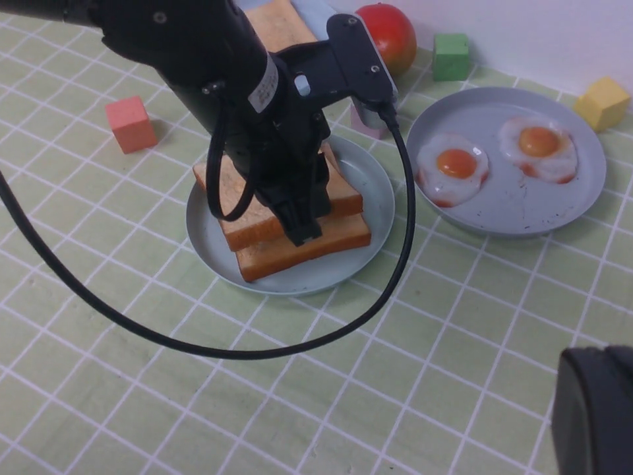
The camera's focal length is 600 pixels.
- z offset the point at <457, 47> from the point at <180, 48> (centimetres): 31
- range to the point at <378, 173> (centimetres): 56
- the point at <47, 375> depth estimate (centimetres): 48
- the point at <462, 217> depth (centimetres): 54
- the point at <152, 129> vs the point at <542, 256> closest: point at <542, 256>
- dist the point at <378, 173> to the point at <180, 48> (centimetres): 28
